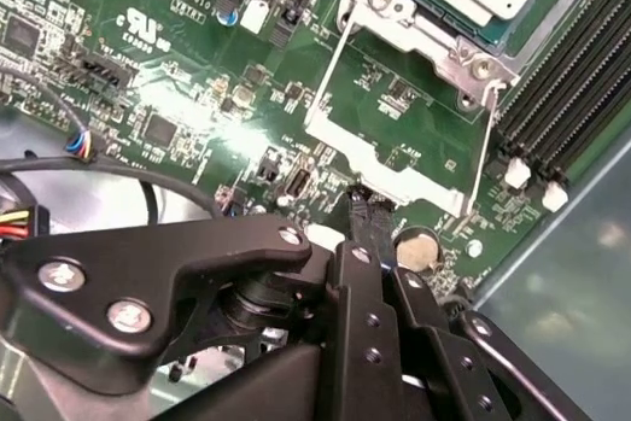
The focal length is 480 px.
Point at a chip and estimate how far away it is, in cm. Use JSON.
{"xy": [22, 35], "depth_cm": 17.6}
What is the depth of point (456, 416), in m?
0.08
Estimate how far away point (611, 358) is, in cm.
22.6
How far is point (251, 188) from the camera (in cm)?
20.8
